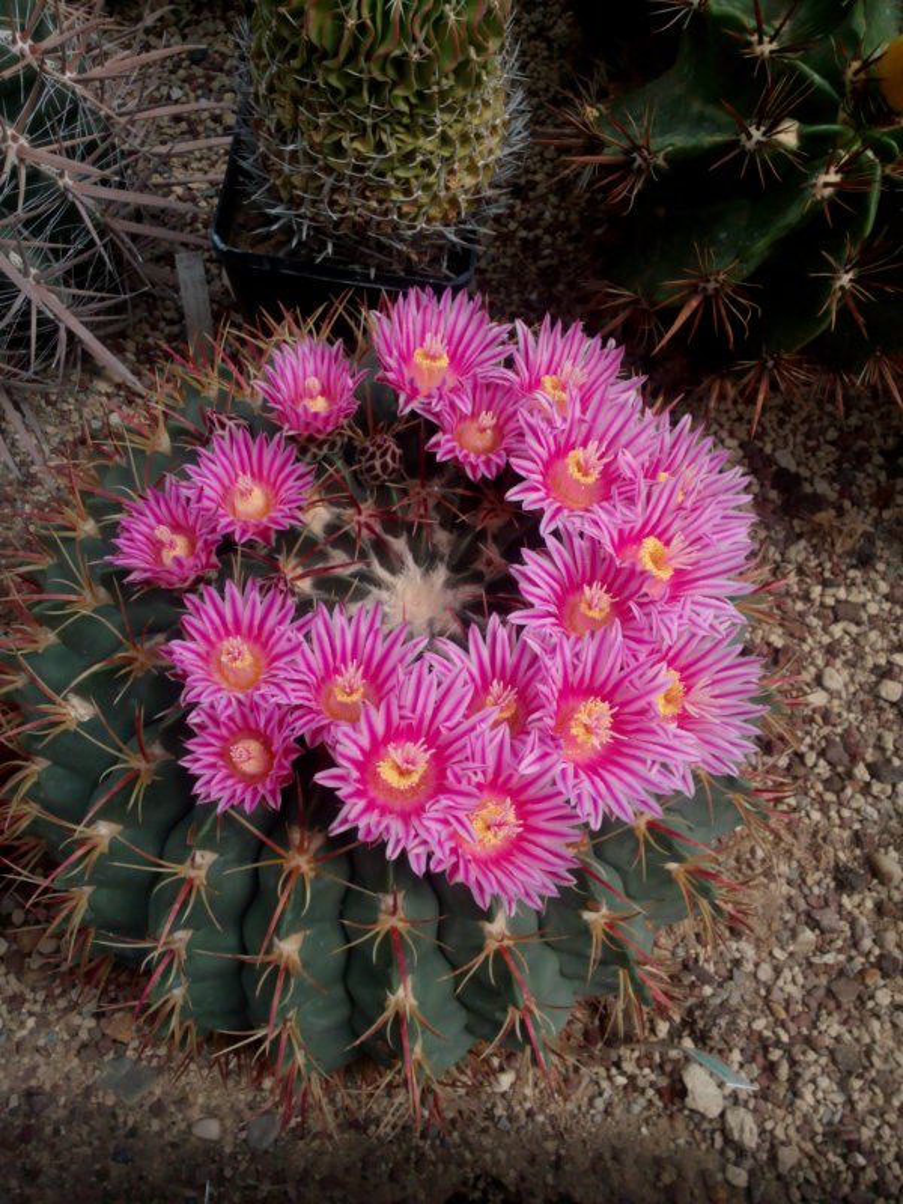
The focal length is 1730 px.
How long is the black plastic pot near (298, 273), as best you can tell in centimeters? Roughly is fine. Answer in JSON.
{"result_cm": 9}
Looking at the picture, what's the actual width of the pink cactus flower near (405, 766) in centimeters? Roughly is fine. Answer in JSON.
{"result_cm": 4}
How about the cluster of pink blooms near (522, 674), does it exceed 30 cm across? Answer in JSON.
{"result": false}
